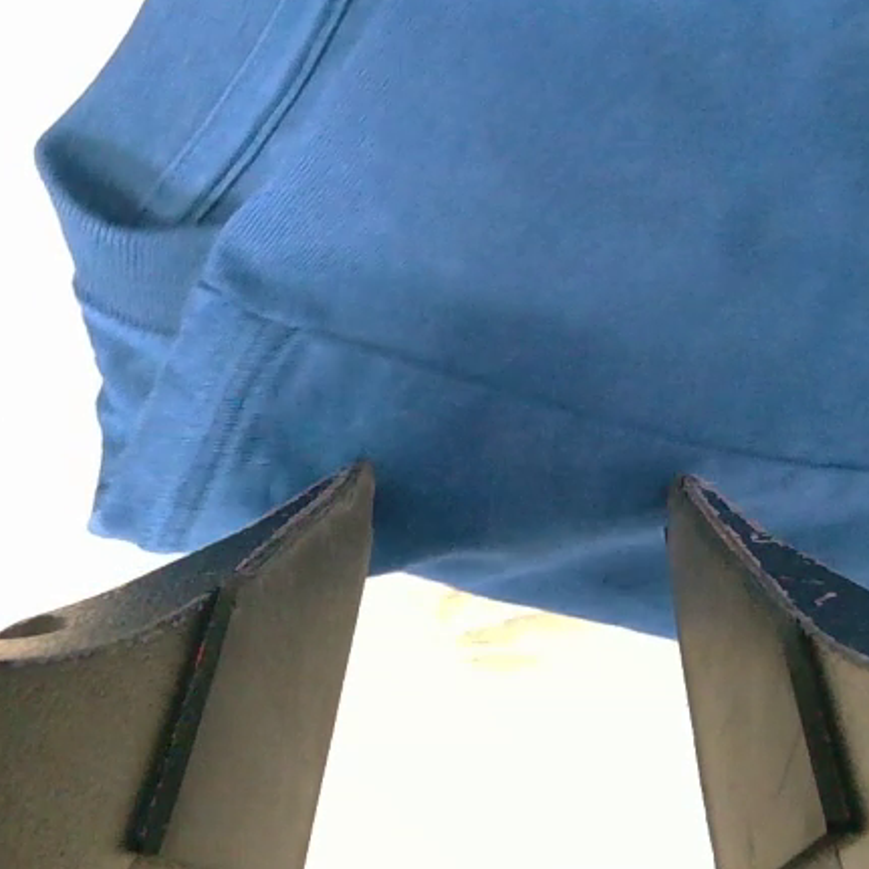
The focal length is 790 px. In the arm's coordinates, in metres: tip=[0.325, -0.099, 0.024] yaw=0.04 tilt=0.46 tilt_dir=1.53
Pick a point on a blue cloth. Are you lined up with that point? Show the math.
Blue cloth: pixel (541, 208)
Where the gripper would land: (518, 467)
Error right in the image ≈ 0.005 m
Error up in the image ≈ 0.050 m
Image right, in the arm's axes = (cos(yaw), sin(yaw)) = (cos(0.04), sin(0.04)) = (0.999, 0.040)
Image up, in the arm's axes = (-sin(yaw), cos(yaw)) = (-0.040, 0.999)
Move = error right × image right + error up × image up = 0.005 × (0.999, 0.040) + 0.050 × (-0.040, 0.999) = (0.003, 0.050) m
Target = tip + move = (0.325, -0.099) + (0.003, 0.050) = (0.328, -0.049) m
Distance to move = √(0.003² + 0.050²) = 0.050 m
Lined up (within 0.02 m)? 0.050 ≥ 0.02, so no
